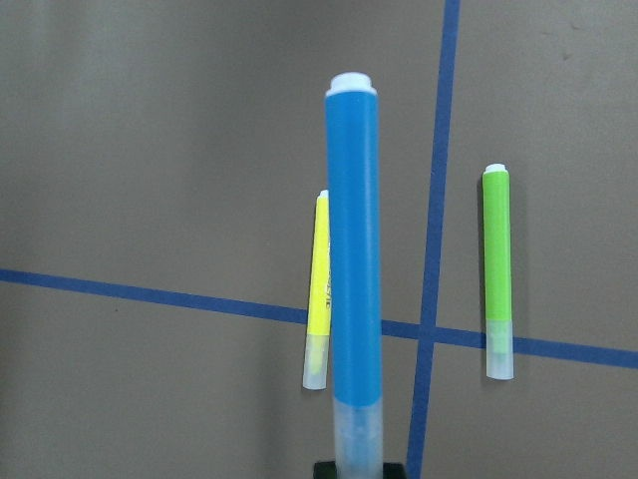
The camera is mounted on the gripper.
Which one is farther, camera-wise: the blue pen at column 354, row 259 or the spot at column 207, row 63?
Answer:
The spot at column 207, row 63
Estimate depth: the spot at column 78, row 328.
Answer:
35.2 cm
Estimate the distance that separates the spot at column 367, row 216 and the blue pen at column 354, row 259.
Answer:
1.3 cm
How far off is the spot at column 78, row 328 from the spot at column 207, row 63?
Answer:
22.6 cm
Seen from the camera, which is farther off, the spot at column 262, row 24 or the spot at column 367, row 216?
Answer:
The spot at column 262, row 24
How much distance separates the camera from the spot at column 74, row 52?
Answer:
37.8 cm
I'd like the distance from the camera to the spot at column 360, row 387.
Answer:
13.4 cm
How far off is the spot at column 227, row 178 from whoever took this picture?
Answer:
33.7 cm
